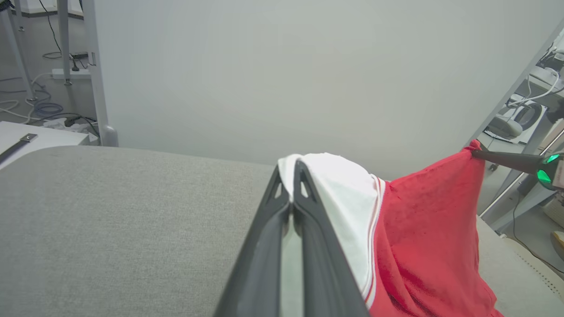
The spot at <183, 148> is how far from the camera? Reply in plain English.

The z-distance from the camera to the spot at <183, 148> is 29.0 inches.

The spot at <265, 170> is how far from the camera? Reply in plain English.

The z-distance from the camera to the spot at <265, 170> is 20.4 inches.

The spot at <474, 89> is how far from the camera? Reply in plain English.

The z-distance from the camera to the spot at <474, 89> is 26.7 inches.

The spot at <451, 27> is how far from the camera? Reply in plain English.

The z-distance from the camera to the spot at <451, 27> is 22.4 inches.

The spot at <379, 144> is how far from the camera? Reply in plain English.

The z-distance from the camera to the spot at <379, 144> is 30.7 inches.

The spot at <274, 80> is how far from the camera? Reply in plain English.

The z-distance from the camera to the spot at <274, 80> is 24.6 inches.

